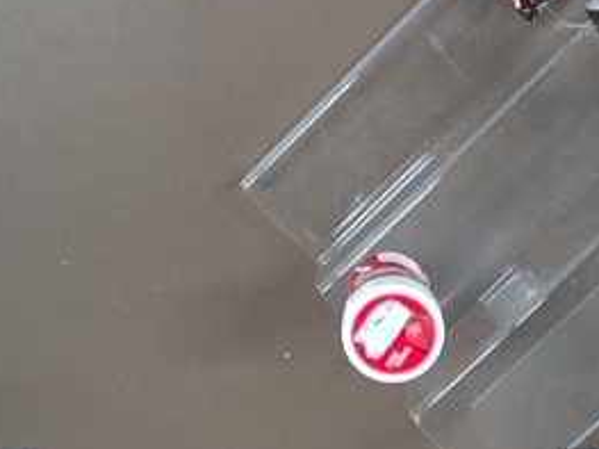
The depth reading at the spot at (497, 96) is 595 mm.
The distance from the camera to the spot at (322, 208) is 618 mm.
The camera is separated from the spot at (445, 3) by 586 mm.
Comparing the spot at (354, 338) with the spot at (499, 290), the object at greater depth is the spot at (499, 290).
